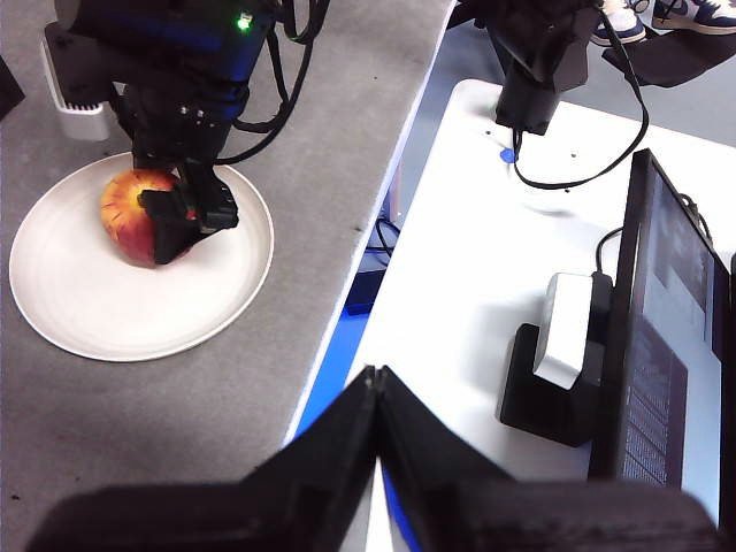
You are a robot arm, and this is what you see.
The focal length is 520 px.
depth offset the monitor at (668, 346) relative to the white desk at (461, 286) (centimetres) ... -12.5
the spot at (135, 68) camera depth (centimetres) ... 31.2
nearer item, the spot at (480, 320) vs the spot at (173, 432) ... spot at (173, 432)
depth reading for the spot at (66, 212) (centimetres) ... 44.4
